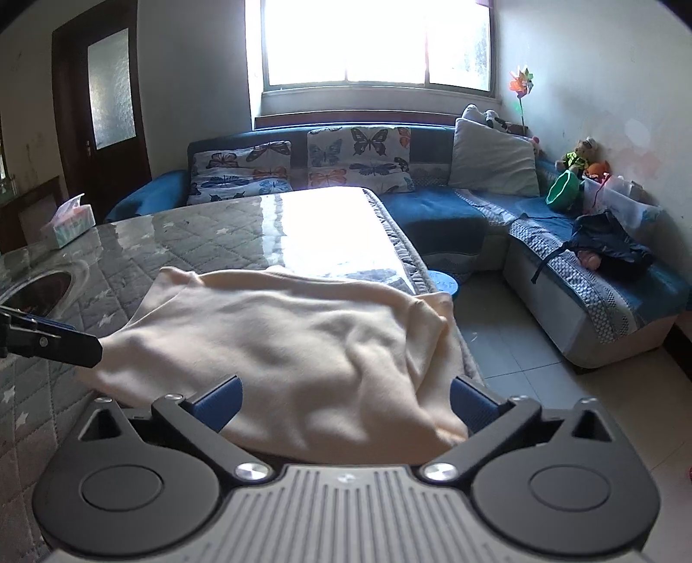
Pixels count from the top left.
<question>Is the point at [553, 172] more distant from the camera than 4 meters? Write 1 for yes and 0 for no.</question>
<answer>0</answer>
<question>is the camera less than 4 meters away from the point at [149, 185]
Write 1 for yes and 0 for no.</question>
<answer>1</answer>
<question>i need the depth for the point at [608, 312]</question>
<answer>0.81 meters</answer>
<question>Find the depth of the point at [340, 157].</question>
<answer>1.71 meters</answer>
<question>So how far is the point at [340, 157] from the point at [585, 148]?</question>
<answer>1.54 meters</answer>
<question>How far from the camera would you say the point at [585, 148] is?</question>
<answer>1.40 meters</answer>
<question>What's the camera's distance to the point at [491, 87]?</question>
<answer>2.26 meters</answer>
